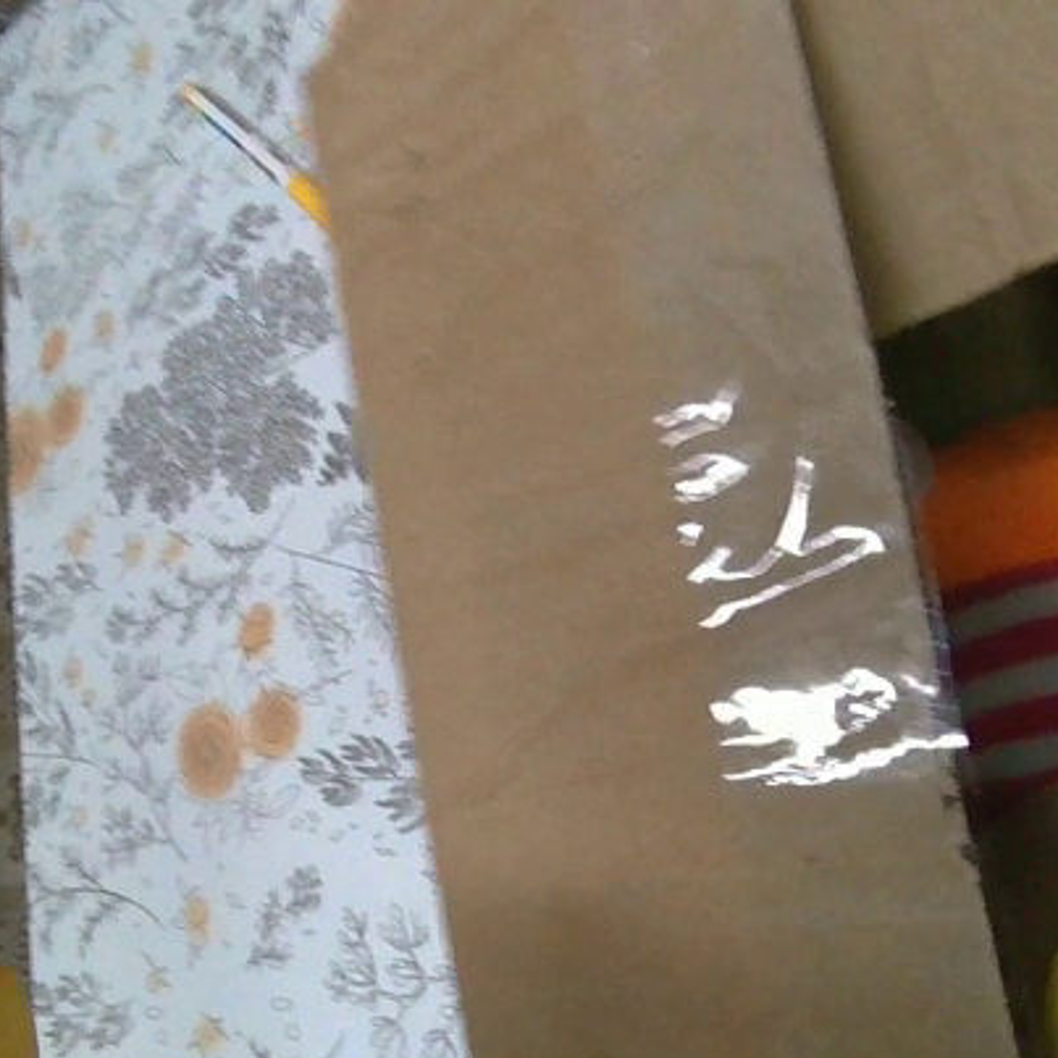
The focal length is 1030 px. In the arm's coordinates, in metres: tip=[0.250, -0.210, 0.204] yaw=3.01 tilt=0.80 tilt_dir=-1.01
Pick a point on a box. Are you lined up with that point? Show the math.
Box: at (718, 710)
Where the gripper would land if lowered straight down: (638, 965)
Error right in the image ~ 0.014 m
Error up in the image ~ 0.027 m
Image right, in the arm's axes = (cos(yaw), sin(yaw)) = (cos(3.01), sin(3.01)) = (-0.991, 0.131)
Image up, in the arm's axes = (-sin(yaw), cos(yaw)) = (-0.131, -0.991)
Move = error right * image right + error up * image up = 0.014 * (-0.991, 0.131) + 0.027 * (-0.131, -0.991) = (-0.017, -0.025) m
Target = tip + move = (0.250, -0.210) + (-0.017, -0.025) = (0.233, -0.235) m
Length of the move = sqrt((-0.017)**2 + (-0.025)**2) = 0.030 m
Lined up (within 0.02 m)? 0.030 >= 0.02, so no
